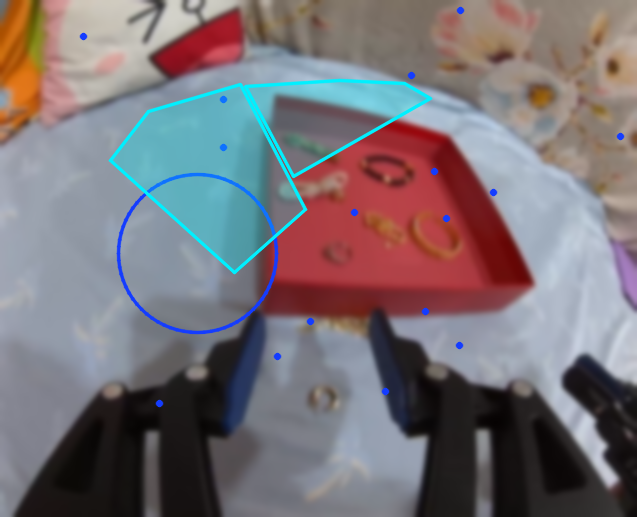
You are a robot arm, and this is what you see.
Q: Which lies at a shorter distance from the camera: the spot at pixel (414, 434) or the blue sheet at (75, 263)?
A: the spot at pixel (414, 434)
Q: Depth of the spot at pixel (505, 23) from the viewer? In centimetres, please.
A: about 30.7 cm
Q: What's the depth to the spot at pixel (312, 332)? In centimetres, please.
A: about 20.4 cm
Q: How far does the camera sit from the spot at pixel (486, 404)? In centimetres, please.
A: about 6.7 cm
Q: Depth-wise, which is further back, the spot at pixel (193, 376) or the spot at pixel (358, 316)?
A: the spot at pixel (358, 316)
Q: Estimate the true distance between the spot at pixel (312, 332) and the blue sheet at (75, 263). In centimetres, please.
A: about 19.1 cm
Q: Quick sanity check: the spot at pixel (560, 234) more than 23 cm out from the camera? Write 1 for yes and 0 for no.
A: 1
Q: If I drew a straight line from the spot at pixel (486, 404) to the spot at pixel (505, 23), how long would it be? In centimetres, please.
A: about 57.2 cm
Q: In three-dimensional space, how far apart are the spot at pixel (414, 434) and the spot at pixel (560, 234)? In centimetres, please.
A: about 50.4 cm
